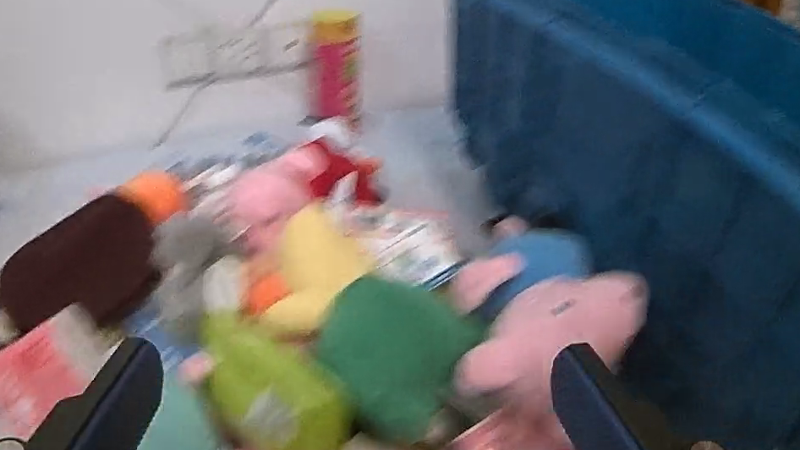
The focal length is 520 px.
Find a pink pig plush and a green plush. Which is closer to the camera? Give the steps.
Pink pig plush: at (557, 314), depth ≈ 30.1 cm
Green plush: at (388, 340), depth ≈ 34.6 cm
Compare the depths: 30.1 < 34.6
Closer to the camera: pink pig plush
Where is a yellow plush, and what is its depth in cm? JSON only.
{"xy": [318, 260], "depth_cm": 39.0}
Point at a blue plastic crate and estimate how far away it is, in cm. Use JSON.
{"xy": [671, 119], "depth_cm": 28.2}
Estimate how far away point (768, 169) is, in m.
0.216
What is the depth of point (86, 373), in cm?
34.9
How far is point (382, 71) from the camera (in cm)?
89.7
